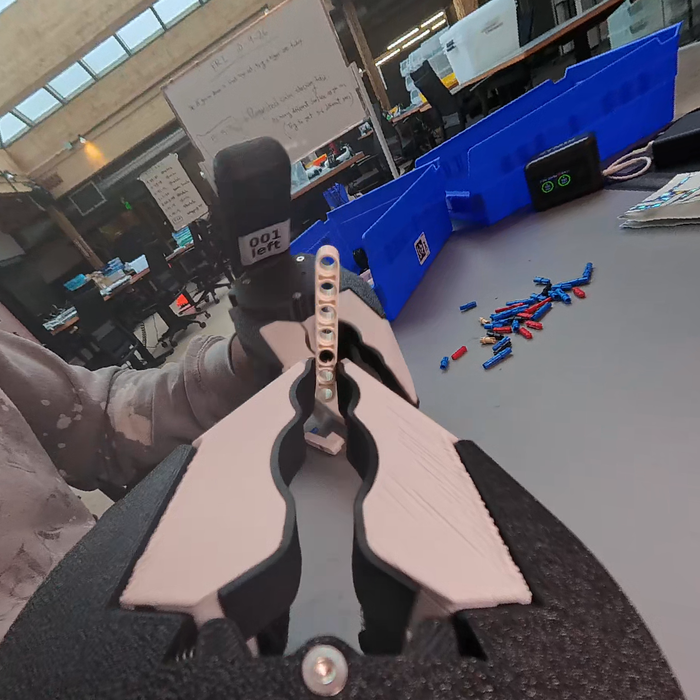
The Euclidean distance from the pale beam at column 326, row 305 to the spot at column 608, row 469 measures 170 millimeters.
Of the two, the pale beam at column 326, row 305 and the grey table at column 611, row 471, the one nearest the camera is the pale beam.
From the lens, the spot at column 616, row 315 is about 310 millimeters away.
From the viewpoint of this photo, the spot at column 181, row 650 is 52 millimeters away.
The spot at column 432, row 47 lies at roughly 4711 millimeters from the camera.
The z-distance from the camera to the spot at column 696, row 553 is 158 millimeters.
From the viewpoint of this photo, the spot at column 204, row 326 is 4715 millimeters away.
